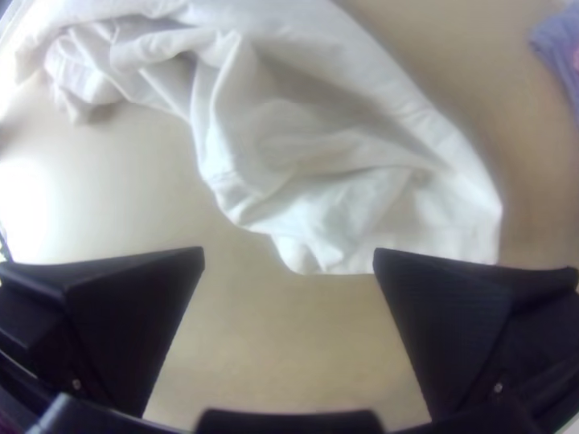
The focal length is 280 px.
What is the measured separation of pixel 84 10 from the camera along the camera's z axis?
127mm

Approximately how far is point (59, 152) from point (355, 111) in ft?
1.018

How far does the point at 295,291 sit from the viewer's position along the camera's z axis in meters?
0.195

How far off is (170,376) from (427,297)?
9.54 inches

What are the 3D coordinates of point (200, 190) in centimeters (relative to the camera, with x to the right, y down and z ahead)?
(-6.8, -1.9, 20.3)

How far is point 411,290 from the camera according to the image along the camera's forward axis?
0.083 meters

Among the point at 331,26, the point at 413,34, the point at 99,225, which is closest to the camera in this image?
the point at 331,26

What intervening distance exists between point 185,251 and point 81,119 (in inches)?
9.29

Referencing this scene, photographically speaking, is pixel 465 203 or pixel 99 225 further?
pixel 99 225

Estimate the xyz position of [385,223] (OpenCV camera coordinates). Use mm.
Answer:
(66, 5, 184)

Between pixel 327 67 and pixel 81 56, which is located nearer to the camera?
pixel 327 67

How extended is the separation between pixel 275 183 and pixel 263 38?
0.088m

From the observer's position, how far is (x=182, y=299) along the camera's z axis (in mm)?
91

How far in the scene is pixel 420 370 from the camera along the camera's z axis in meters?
0.076

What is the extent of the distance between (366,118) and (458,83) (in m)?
0.100

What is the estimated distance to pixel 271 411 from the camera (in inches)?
7.90

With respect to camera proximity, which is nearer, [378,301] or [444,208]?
[444,208]

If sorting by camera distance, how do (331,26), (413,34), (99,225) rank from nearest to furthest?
(331,26) < (413,34) < (99,225)

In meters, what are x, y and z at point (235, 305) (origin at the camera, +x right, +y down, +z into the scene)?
(-0.041, 0.068, 0.201)

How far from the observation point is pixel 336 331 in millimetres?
192

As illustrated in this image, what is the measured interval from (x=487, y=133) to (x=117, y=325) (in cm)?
25.0

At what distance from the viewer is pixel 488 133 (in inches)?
6.78

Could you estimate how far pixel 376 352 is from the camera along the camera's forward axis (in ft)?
0.619
